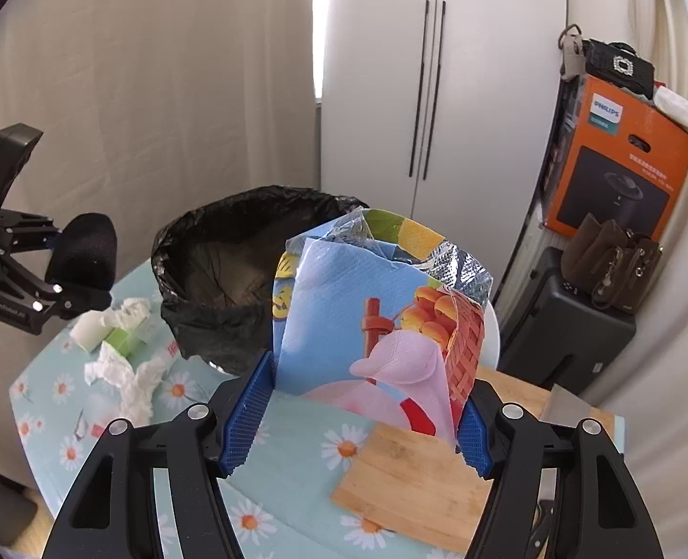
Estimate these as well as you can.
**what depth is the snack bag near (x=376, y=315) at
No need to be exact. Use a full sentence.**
Seen from the camera, the snack bag near (x=376, y=315) lies at a depth of 9 centimeters.

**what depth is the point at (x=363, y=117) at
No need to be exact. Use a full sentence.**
Seen from the camera, the point at (x=363, y=117) lies at a depth of 115 centimeters.

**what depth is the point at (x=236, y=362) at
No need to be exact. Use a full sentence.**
Seen from the camera, the point at (x=236, y=362) lies at a depth of 25 centimeters.

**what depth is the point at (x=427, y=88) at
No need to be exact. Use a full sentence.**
Seen from the camera, the point at (x=427, y=88) lies at a depth of 94 centimeters.

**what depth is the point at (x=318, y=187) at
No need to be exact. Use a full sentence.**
Seen from the camera, the point at (x=318, y=187) lies at a depth of 149 centimeters.

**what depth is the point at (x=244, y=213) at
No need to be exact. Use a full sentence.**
Seen from the camera, the point at (x=244, y=213) lies at a depth of 40 centimeters.

